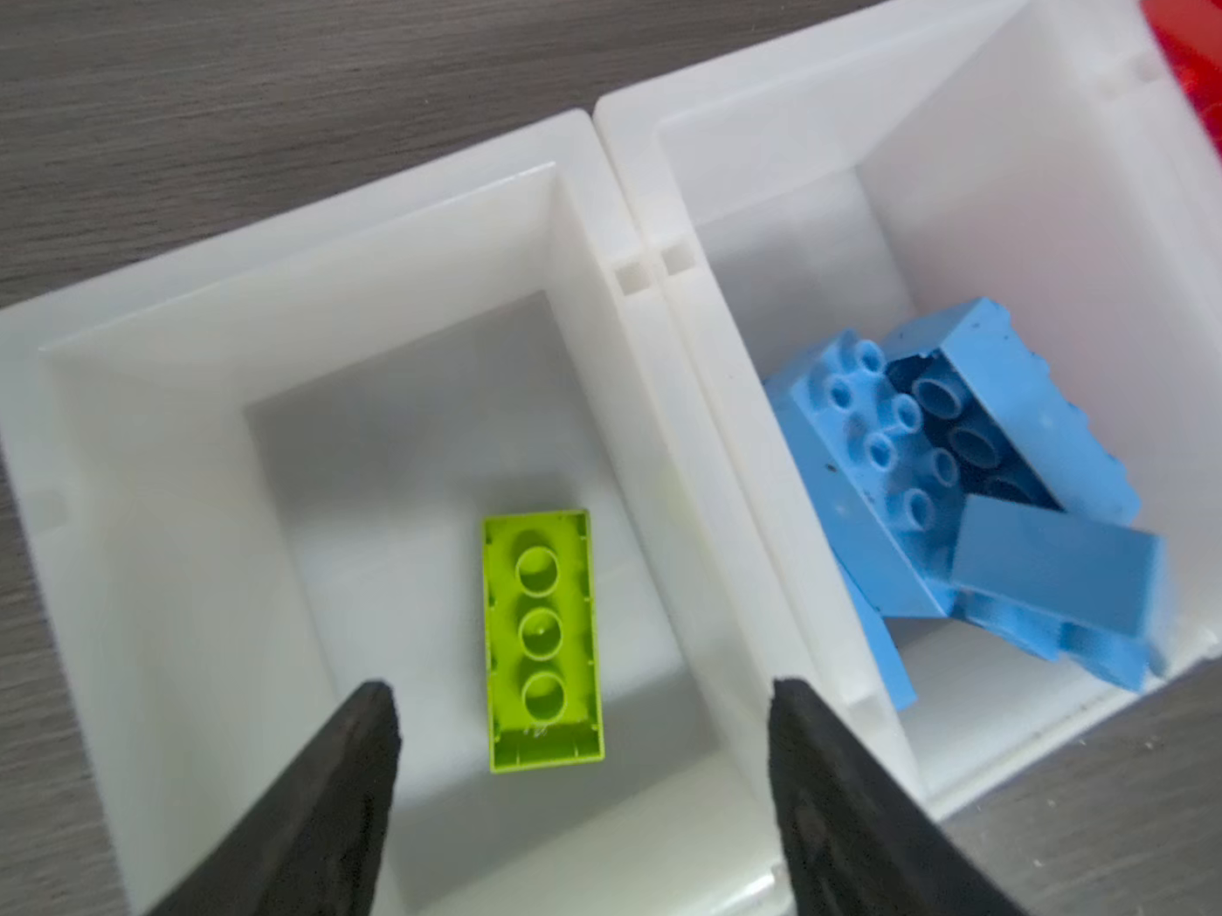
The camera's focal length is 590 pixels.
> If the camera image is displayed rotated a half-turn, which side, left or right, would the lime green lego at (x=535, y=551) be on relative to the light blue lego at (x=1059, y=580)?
right
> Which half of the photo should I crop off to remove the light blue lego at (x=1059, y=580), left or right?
right
